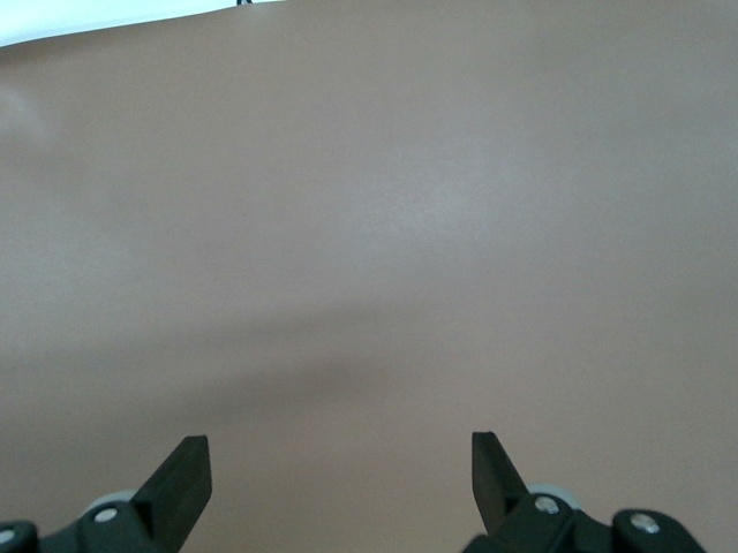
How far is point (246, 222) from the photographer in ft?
2.097

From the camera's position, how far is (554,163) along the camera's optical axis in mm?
630

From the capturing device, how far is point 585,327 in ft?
2.108

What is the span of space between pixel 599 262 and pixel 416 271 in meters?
0.262

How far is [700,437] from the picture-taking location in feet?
2.132

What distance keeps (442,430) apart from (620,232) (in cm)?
38.5

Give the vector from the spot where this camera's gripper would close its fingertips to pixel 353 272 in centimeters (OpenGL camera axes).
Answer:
(-1.6, 6.8, -47.8)

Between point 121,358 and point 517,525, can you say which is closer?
point 517,525

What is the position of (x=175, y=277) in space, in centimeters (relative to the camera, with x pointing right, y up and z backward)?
(-28.4, 0.2, -64.5)

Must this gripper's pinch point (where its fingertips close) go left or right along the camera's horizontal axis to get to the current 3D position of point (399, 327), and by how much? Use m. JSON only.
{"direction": "right", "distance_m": 0.051}

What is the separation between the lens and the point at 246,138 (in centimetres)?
63.2

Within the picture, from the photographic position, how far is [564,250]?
25.06 inches

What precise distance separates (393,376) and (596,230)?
1.174 feet

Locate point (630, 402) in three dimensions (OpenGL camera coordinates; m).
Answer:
(0.378, -0.182, -0.648)

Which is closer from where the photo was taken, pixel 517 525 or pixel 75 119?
pixel 517 525

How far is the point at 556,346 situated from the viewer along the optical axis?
2.113ft

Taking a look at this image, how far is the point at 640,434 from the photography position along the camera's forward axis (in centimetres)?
65.0

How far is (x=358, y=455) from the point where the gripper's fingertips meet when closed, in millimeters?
531

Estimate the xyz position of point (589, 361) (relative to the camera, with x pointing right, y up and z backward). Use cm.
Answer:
(31.7, -12.1, -64.5)

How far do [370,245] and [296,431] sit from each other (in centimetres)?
29.3

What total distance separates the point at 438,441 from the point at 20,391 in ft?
2.045

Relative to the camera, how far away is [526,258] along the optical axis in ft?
2.093

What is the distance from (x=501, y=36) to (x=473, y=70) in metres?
0.062

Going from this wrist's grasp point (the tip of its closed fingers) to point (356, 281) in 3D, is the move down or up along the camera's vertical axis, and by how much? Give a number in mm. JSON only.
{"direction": "up", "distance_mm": 55}

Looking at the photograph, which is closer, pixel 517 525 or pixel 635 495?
pixel 517 525
